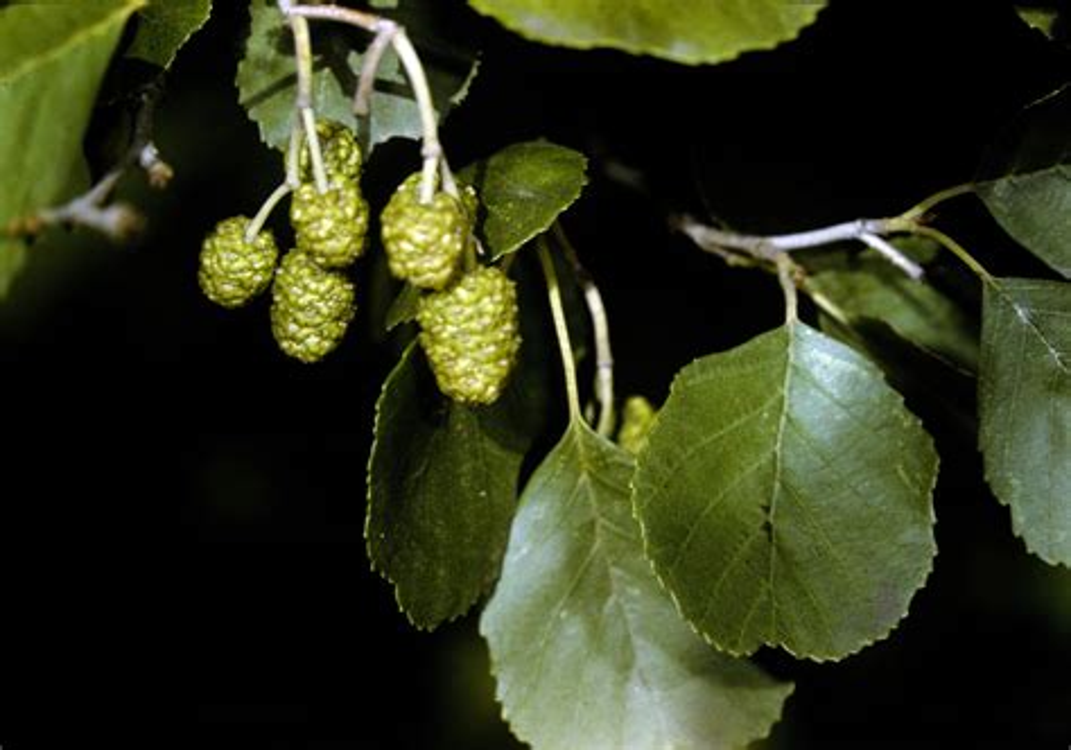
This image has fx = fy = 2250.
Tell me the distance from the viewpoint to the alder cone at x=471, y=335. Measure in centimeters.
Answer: 33.8
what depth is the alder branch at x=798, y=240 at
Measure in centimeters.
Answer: 38.3
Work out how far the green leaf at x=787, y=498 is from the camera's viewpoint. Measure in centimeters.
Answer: 36.5
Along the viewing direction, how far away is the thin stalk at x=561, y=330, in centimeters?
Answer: 37.5
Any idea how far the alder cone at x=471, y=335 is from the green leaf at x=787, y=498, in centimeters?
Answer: 6.3
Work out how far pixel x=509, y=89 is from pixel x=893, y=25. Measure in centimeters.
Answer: 6.9
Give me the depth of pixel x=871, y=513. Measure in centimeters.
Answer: 36.3
